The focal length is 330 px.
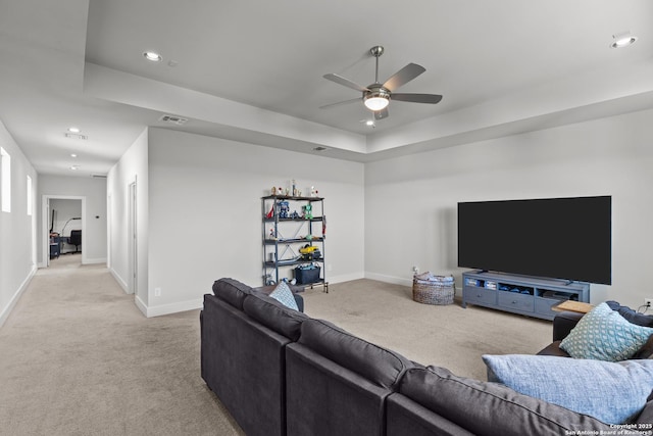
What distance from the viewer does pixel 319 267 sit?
20.1ft

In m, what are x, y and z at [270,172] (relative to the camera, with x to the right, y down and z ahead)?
(-0.95, -0.78, 5.66)

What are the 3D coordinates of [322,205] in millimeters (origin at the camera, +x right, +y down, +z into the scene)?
(-67, -230, 6238)

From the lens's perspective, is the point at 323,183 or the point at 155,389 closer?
the point at 155,389

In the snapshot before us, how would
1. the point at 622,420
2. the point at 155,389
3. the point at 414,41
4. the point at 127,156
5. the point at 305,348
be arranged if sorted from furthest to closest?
1. the point at 127,156
2. the point at 414,41
3. the point at 155,389
4. the point at 305,348
5. the point at 622,420

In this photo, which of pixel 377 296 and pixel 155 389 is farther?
pixel 377 296

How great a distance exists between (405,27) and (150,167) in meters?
3.55

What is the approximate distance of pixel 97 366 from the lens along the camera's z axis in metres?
2.90

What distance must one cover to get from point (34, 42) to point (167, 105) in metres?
1.49

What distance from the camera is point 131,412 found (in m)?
2.21

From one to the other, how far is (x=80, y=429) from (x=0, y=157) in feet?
12.6

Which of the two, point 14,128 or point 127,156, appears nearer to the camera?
point 14,128

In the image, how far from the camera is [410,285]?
20.2 ft

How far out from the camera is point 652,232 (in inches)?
148

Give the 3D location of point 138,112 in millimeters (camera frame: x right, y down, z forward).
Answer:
(-2189, -1222, 3857)

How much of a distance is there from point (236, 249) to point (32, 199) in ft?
18.9

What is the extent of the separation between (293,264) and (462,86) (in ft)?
12.2

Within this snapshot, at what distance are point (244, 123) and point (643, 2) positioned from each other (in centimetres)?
408

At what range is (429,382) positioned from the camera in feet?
3.37

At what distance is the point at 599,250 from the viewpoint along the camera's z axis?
3842mm

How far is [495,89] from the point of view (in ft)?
13.3

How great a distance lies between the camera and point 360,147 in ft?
20.1

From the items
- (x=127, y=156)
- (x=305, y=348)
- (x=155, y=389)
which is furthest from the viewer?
(x=127, y=156)
